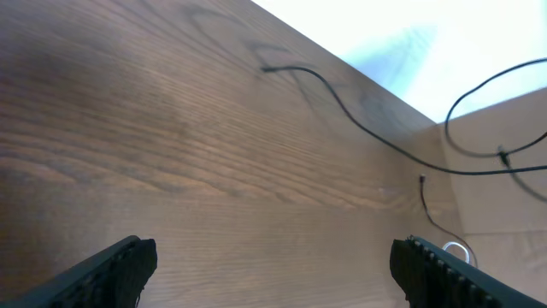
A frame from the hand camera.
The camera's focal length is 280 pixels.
If I'm looking through this camera, how far away is the surface at 347,222? (Unit: meters) A rough figure will do. Number only.
0.50
dist the surface at 455,225 to the surface at 397,136? (Unit: meters) A rough figure will do. Number only.
0.39
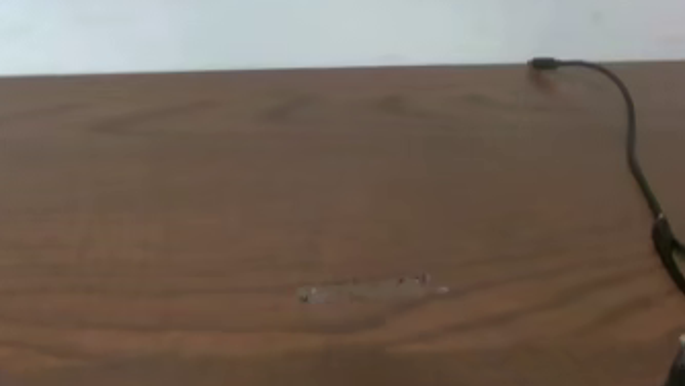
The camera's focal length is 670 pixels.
If I'm looking through this camera, how far away is the surface at 277,81? (Unit: meters) A rough figure will do. Number only.
0.59
dist the surface at 372,376 to the surface at 273,372? (Unit: meters) A rough figure will do. Number only.
0.05
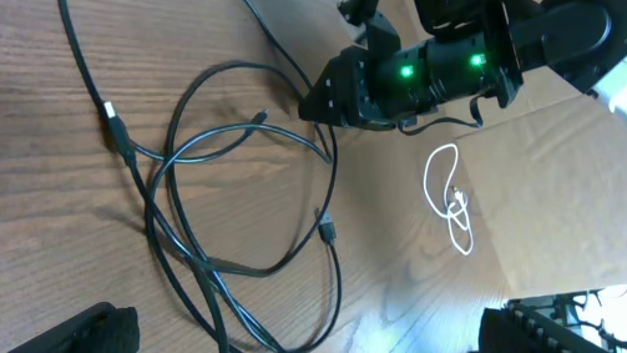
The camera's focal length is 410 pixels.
If I'm looking through this camera, how far away is the surface at 526,177? (Unit: meters) A rough figure will do. Number only.
0.89
dist the surface at 9,275 to the surface at 529,81? (Unit: meters) A rough figure will do. Number only.
0.92
